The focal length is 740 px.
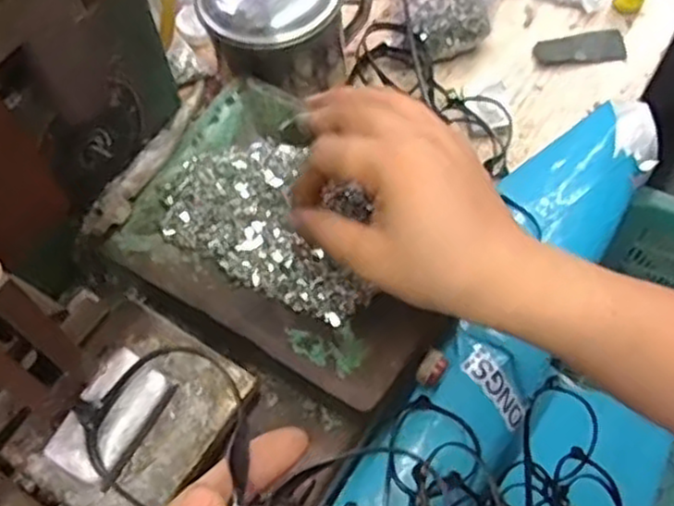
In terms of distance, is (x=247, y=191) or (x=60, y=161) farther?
(x=247, y=191)

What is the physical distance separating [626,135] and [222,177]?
0.324 m

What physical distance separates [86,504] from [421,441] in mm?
244

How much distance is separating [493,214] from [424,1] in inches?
13.00

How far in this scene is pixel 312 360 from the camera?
40.7cm

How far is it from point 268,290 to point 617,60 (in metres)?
0.404

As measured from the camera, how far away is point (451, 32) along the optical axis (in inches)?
24.85

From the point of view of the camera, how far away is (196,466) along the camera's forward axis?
26.5 cm

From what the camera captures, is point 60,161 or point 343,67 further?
point 343,67

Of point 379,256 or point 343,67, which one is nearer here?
point 379,256

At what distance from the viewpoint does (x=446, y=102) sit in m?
0.602

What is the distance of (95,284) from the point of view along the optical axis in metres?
0.476

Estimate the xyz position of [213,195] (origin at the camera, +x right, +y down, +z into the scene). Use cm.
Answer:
(-7.7, -3.3, 46.5)

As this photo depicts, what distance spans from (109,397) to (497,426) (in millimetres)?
286

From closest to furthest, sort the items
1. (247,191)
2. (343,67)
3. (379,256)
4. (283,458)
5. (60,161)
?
(283,458)
(379,256)
(60,161)
(247,191)
(343,67)

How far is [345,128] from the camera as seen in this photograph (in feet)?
1.304

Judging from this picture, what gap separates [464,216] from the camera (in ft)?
1.156

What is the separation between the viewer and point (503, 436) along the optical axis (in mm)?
473

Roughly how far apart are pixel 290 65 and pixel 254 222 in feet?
0.521

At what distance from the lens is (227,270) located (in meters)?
0.450

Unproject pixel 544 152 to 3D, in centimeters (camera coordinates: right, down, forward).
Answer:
(15.8, -7.4, 57.8)

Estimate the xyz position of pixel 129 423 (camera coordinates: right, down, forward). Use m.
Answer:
(-0.075, 0.062, 0.264)

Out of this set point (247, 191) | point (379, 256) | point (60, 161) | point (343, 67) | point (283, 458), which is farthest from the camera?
point (343, 67)
